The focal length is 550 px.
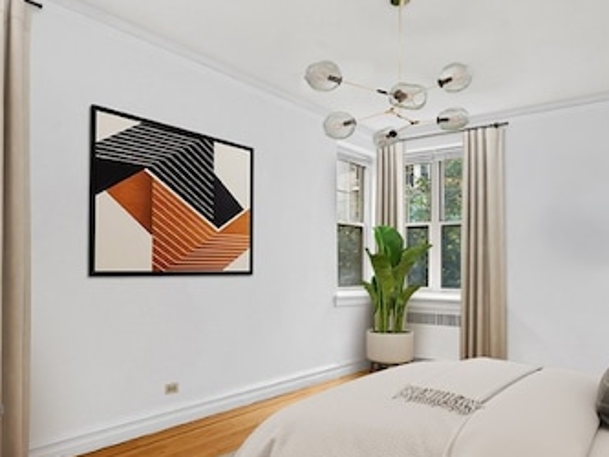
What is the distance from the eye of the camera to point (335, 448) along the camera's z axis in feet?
6.77

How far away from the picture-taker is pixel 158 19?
3.50 meters

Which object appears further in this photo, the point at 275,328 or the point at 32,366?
the point at 275,328

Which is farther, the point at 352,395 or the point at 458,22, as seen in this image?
the point at 458,22

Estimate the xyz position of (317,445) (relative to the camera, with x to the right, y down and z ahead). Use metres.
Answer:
(0.05, 0.86, 2.12)

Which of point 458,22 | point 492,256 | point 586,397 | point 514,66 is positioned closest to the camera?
point 586,397

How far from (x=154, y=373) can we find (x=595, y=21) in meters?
3.57

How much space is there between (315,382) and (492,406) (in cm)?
313

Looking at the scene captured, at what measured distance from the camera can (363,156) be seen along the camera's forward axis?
20.4 ft

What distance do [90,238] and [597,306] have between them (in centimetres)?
416

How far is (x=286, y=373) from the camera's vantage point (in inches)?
188

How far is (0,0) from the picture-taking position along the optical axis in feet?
9.42

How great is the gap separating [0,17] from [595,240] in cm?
469

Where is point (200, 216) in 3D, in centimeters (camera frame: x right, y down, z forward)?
(-76, -8, 397)

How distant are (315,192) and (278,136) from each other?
71 cm

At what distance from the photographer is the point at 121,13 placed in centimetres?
345

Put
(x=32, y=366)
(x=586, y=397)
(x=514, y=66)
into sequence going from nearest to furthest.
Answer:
(x=586, y=397)
(x=32, y=366)
(x=514, y=66)

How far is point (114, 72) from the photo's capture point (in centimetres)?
350

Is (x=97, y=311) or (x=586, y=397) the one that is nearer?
(x=586, y=397)

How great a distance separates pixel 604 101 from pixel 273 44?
2977 mm

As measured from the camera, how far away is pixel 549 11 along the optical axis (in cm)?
336

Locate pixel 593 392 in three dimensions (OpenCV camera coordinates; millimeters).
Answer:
(1296, 739, 2430)

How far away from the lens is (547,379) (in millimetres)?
2580
